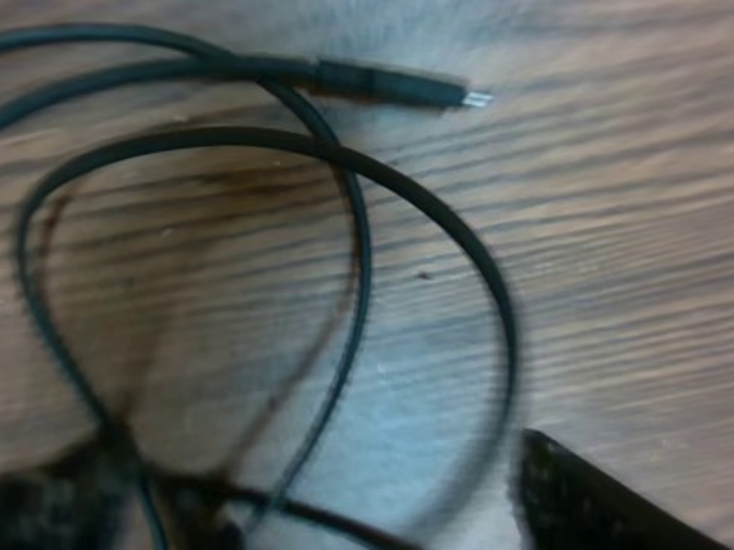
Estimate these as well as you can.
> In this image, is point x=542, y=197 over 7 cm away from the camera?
Yes
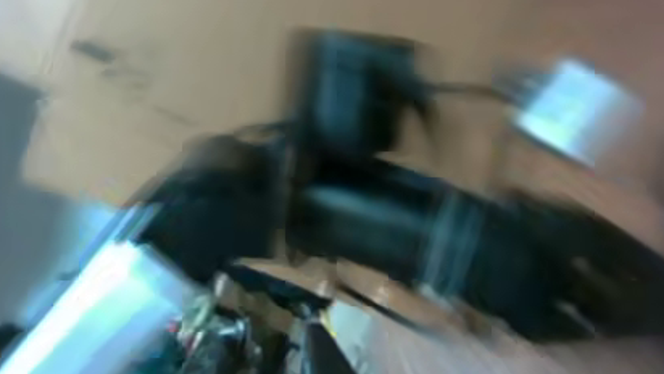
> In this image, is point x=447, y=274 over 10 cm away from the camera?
Yes
